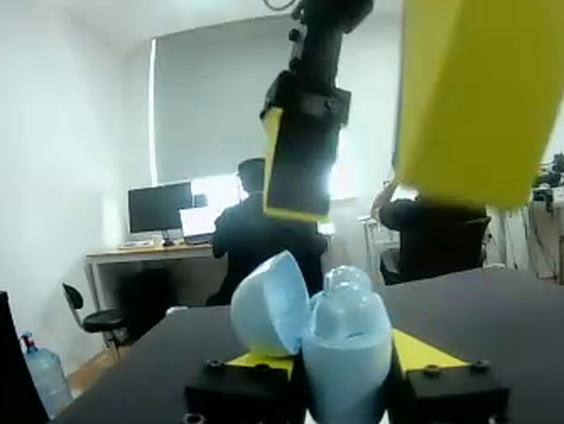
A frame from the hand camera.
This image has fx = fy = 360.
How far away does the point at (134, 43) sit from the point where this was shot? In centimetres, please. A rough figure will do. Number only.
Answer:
270
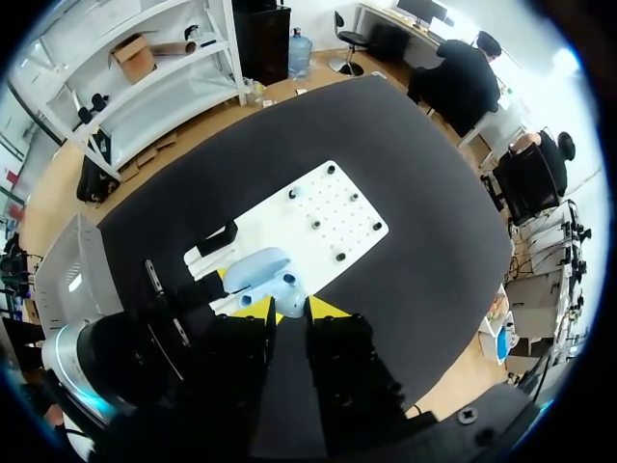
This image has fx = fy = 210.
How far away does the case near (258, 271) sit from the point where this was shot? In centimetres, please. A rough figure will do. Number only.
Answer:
13
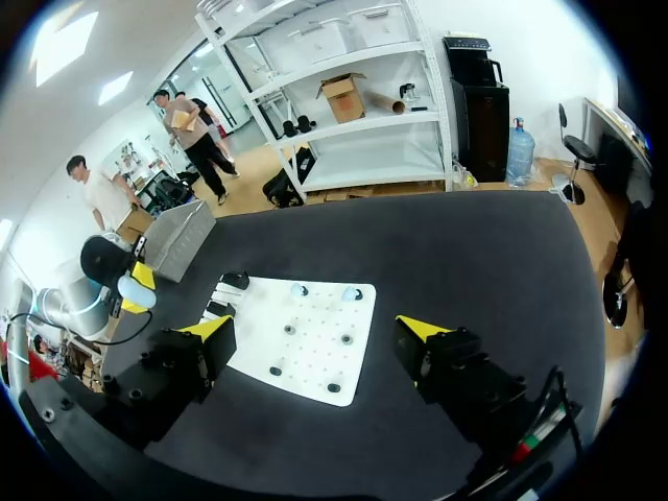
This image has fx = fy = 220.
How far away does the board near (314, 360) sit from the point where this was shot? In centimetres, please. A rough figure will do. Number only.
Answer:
24
